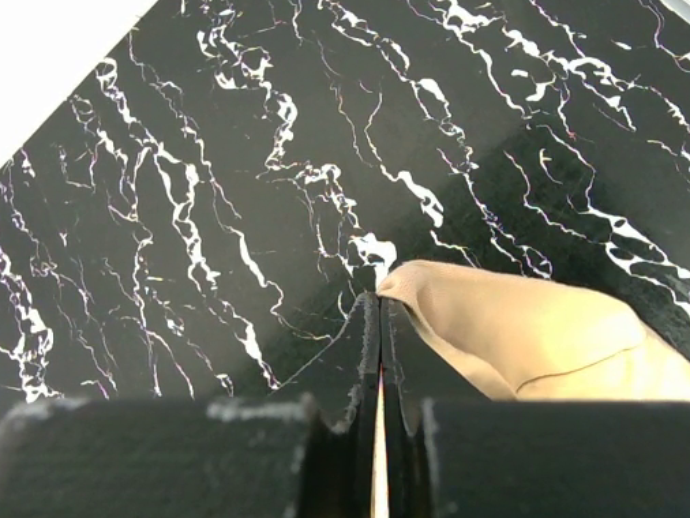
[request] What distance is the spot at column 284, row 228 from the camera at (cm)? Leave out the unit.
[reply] 43.2
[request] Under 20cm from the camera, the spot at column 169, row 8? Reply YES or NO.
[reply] NO
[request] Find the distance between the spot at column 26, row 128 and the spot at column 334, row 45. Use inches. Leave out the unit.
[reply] 14.0
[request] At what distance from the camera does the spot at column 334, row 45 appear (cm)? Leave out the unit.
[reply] 43.6
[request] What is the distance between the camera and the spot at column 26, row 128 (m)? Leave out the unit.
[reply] 0.577
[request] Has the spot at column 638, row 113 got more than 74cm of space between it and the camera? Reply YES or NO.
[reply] NO
